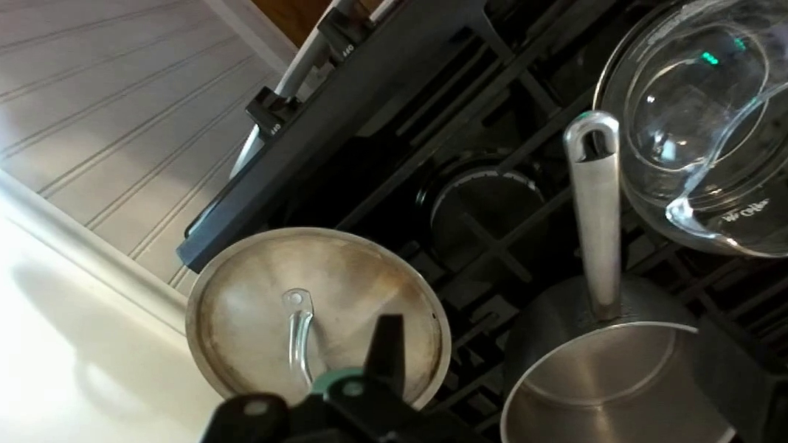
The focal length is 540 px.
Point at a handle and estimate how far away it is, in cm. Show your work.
Position in the image: (595, 172)
Endpoints: (576, 216), (619, 215)
Span in the image = √((619 − 576)² + (216 − 215)²) = 43 px
Physical span ≈ 2.5 cm
Depth = focal length × physical span / span in the image = 540 × 2.5 / 43 = 31.4 cm
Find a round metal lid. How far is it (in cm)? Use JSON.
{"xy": [361, 282], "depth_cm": 37.6}
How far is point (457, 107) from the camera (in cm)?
41.7
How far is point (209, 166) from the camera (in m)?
0.705
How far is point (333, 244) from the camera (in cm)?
36.2
